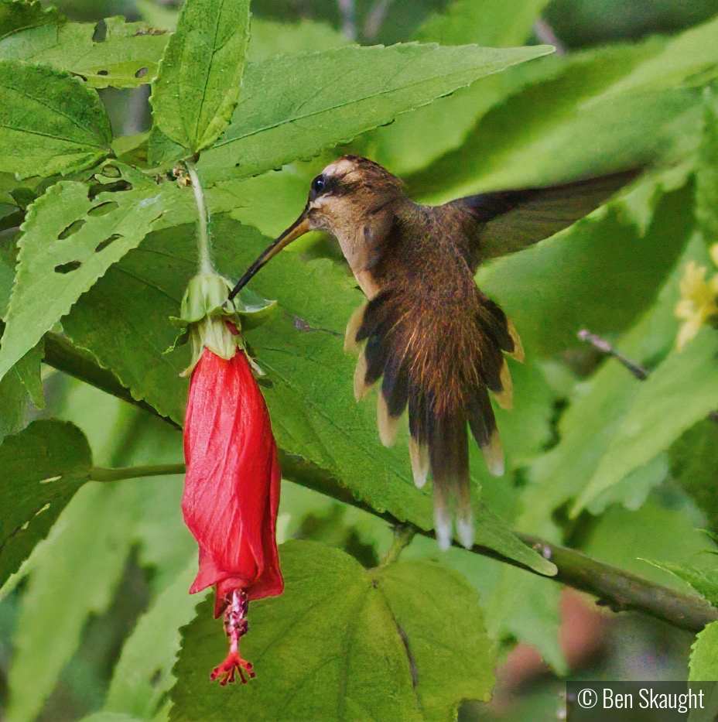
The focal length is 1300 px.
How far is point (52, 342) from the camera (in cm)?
30.3
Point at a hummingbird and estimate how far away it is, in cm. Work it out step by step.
Pixel: (433, 309)
Endpoints: (396, 176), (449, 545)
Size in the image = √((449 − 396)² + (545 − 176)²) = 373 px
True size ≈ 8.0 cm
Depth = focal length × true size ÷ size in the image = 1300 × 8.0 ÷ 373 = 27.9 cm
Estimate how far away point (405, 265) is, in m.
0.273
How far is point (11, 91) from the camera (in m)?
0.249
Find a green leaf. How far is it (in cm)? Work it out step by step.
Pixel: (279, 354)
Endpoints: (121, 261), (554, 567)
Size in the image = √((554 − 121)² + (567 − 261)²) = 530 px
True size ≈ 11.6 cm
Depth = focal length × true size ÷ size in the image = 1300 × 11.6 ÷ 530 = 28.5 cm
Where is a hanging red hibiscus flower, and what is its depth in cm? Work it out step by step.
Pixel: (228, 461)
Endpoints: (193, 179), (244, 682)
Size in the image = √((244 − 193)² + (682 − 179)²) = 506 px
True size ≈ 9.6 cm
Depth = focal length × true size ÷ size in the image = 1300 × 9.6 ÷ 506 = 24.7 cm
